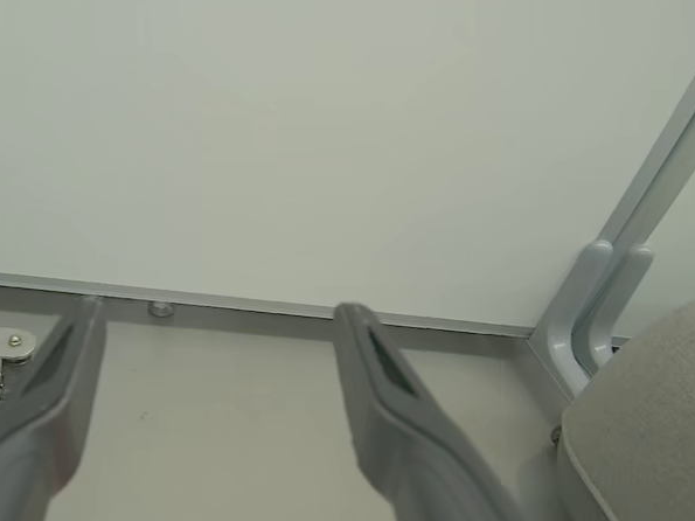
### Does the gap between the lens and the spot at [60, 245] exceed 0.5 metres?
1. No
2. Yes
2

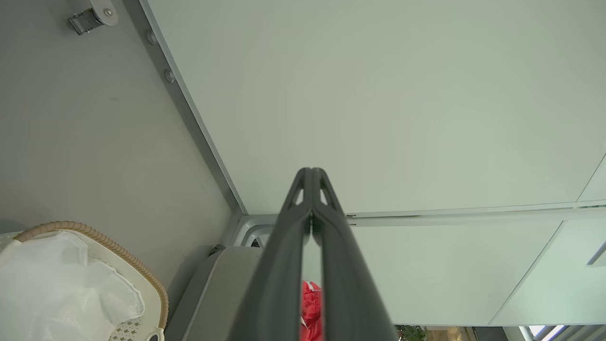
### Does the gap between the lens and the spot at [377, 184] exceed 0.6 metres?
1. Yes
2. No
1

